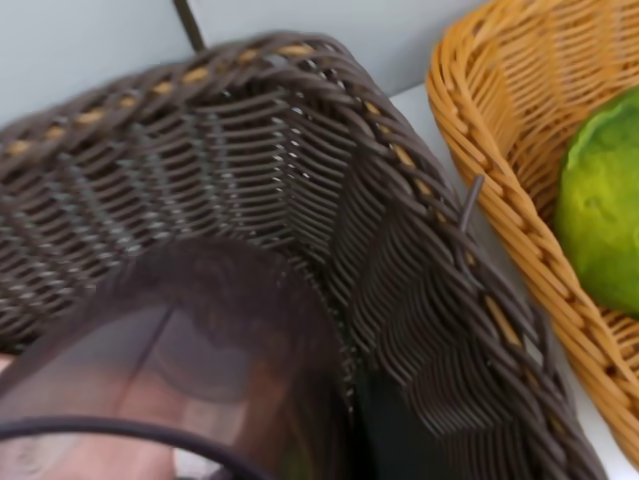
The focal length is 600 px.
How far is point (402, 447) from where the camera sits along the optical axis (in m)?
0.090
